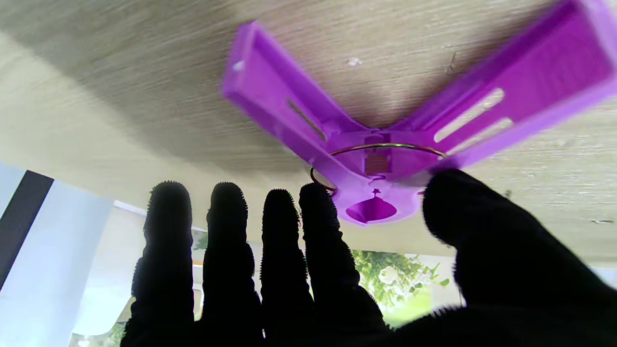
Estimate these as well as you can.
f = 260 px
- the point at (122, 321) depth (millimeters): 524
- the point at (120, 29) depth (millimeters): 93
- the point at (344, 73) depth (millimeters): 97
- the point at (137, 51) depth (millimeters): 102
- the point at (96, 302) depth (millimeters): 497
